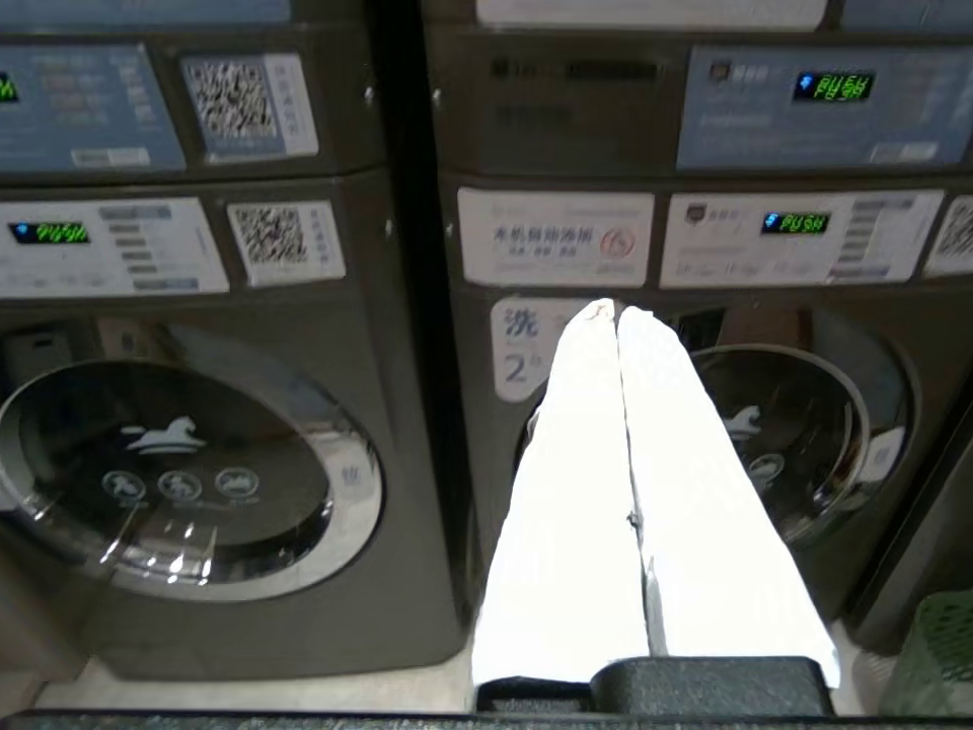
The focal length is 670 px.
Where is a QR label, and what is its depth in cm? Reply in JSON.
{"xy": [286, 231], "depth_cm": 67.6}
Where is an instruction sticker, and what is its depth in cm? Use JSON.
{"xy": [542, 239], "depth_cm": 69.1}
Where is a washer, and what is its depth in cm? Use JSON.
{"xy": [164, 424], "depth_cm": 84.8}
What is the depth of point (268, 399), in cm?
82.6
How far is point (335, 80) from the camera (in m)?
0.595
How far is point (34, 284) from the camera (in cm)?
68.2
